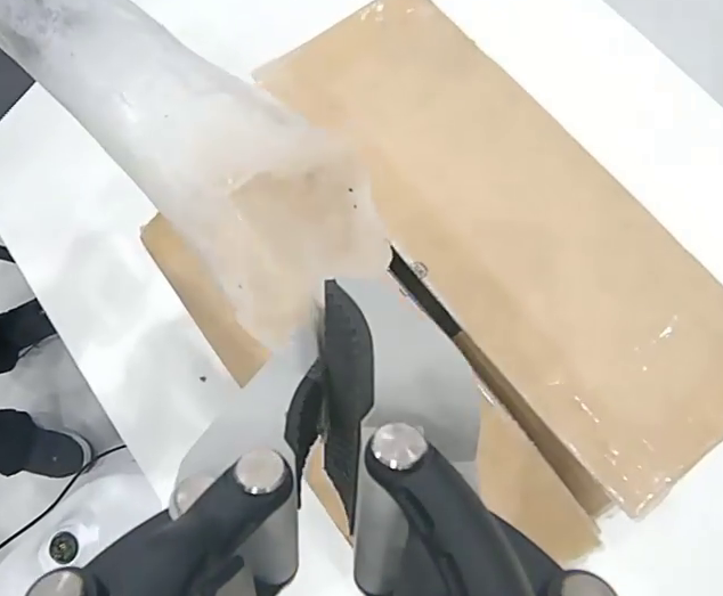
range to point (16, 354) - 108.4 cm.
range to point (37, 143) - 58.9 cm.
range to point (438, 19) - 33.5 cm.
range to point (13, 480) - 112.6 cm.
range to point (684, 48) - 103.9 cm.
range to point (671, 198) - 44.4 cm.
